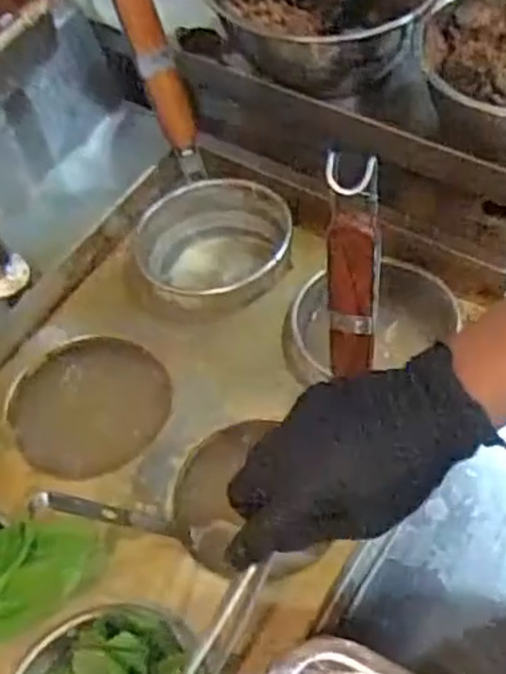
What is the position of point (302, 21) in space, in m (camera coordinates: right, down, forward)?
(0.048, -0.276, 0.725)

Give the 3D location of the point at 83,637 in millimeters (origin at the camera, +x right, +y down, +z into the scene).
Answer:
(-108, 194, 502)

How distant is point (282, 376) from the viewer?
62.1 centimetres

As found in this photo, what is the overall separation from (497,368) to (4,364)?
1.411ft

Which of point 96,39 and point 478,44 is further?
point 96,39

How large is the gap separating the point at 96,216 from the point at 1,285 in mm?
107

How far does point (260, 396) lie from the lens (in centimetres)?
61.5

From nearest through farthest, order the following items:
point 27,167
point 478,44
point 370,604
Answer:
point 370,604
point 478,44
point 27,167

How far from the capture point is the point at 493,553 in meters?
0.522

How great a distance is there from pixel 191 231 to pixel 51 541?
317mm

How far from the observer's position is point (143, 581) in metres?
0.540

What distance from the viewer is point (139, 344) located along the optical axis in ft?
2.149

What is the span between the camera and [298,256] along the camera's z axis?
27.17 inches

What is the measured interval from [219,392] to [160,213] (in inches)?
7.50

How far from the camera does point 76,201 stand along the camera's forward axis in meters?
0.753

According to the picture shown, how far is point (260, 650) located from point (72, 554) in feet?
0.465

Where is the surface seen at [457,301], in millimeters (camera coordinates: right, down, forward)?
(171, -29, 641)

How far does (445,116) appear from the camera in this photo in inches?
25.90

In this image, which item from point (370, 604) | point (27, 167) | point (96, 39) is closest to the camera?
point (370, 604)

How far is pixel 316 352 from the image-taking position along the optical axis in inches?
24.47

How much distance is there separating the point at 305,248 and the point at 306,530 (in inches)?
13.24

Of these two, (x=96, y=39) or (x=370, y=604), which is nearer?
(x=370, y=604)
